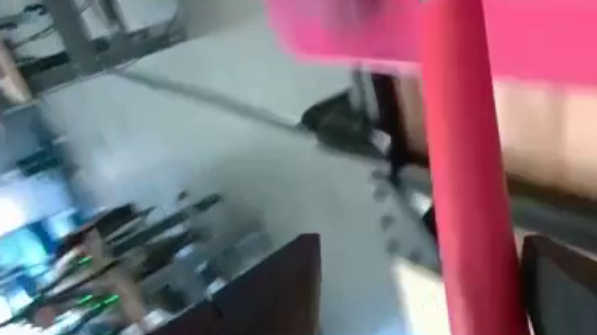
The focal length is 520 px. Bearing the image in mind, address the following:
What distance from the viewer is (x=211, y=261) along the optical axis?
322.3 centimetres

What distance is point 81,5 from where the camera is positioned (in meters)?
2.654

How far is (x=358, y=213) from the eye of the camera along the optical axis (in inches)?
87.47

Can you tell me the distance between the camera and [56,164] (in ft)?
18.613

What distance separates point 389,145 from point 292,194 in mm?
2392

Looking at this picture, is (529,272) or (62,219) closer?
(529,272)

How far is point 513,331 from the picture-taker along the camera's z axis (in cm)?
9.6

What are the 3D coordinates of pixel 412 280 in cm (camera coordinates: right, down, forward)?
(8.0, 7.9, 35.5)

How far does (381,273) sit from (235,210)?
4.724 feet

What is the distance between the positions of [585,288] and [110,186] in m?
5.921

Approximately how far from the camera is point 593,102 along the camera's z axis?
19.5 cm

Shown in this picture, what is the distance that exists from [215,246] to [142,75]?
1317 millimetres

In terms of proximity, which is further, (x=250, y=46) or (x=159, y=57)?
(x=159, y=57)

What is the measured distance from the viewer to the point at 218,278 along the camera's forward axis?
3.424 metres

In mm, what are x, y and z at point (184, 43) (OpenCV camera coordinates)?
(-591, -661, 2859)

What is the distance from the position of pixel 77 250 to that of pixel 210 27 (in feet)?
6.419

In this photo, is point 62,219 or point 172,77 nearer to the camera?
point 172,77

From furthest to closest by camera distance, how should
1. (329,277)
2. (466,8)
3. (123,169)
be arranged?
(123,169)
(329,277)
(466,8)

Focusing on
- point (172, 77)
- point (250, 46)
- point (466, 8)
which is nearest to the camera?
point (466, 8)

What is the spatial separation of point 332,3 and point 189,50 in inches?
107.01

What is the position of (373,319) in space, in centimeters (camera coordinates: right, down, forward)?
(39.0, 78.0, 260.1)

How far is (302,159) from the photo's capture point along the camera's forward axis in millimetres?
2401

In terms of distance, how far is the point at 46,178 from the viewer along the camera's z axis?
18.294ft
